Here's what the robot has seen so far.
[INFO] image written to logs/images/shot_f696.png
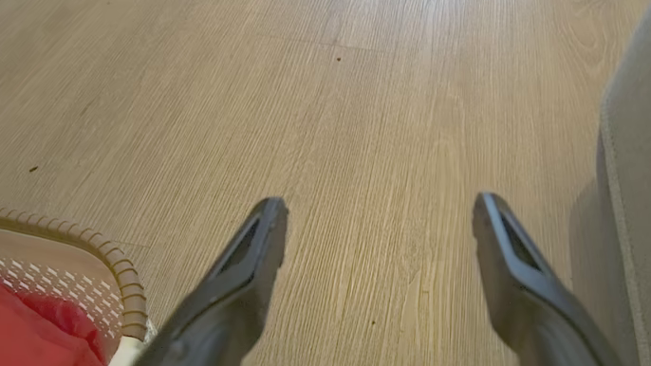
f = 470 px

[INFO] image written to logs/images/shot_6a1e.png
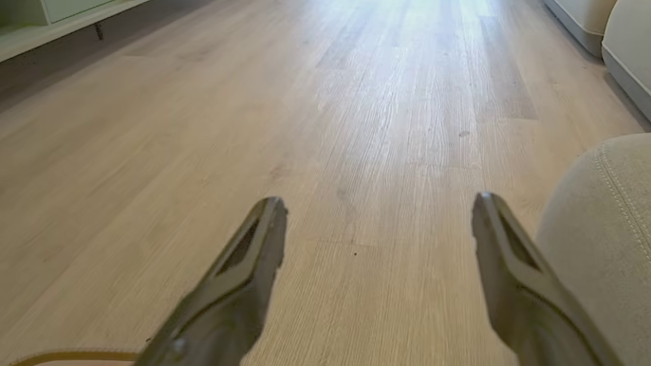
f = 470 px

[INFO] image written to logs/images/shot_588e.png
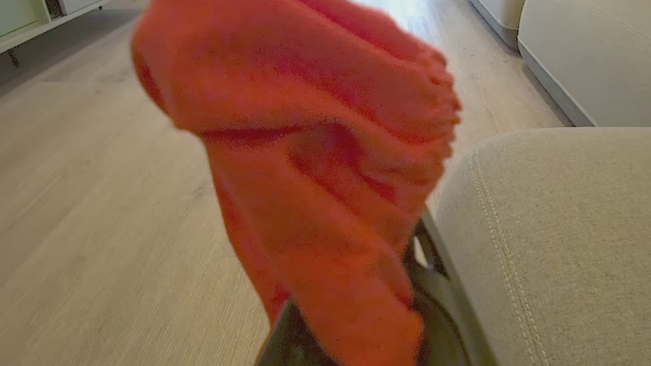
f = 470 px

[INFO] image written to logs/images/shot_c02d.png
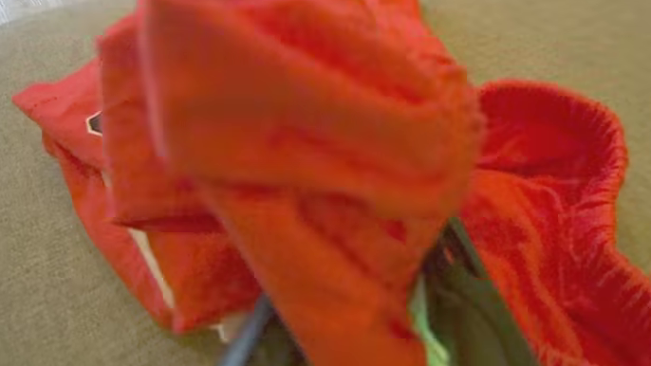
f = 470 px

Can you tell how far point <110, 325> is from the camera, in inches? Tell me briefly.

Roughly 6.1 inches.

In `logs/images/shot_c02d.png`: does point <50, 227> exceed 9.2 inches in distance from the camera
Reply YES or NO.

NO

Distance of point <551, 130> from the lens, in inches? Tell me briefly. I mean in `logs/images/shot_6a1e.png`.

48.2 inches.

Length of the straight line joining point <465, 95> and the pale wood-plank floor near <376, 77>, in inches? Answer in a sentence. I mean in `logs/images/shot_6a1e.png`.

It comes to 12.5 inches.

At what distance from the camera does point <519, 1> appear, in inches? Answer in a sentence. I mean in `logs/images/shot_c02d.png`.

I'd estimate 10.5 inches.

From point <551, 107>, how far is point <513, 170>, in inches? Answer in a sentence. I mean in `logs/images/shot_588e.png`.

I'd say 41.6 inches.

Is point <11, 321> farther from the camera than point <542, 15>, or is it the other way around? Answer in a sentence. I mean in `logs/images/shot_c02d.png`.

The farther one is point <542, 15>.

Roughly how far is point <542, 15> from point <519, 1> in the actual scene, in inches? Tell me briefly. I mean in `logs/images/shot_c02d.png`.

Around 0.7 inches, point to point.

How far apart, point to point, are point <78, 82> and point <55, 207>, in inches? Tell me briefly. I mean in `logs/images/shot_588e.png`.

Straight line: 32.0 inches.

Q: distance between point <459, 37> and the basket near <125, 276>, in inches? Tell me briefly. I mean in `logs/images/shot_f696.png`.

Around 19.5 inches.

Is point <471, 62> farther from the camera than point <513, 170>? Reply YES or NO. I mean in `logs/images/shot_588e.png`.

YES

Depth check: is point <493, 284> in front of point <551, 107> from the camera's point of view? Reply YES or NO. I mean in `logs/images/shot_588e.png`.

YES

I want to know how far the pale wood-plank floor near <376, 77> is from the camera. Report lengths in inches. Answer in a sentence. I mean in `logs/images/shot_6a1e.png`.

I'd estimate 62.2 inches.

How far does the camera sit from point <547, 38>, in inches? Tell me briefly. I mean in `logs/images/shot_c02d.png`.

Somewhere near 9.6 inches.

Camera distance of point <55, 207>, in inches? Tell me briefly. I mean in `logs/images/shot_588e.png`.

About 43.4 inches from the camera.

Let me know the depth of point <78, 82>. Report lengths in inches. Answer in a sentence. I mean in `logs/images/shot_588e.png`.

The depth is 68.5 inches.

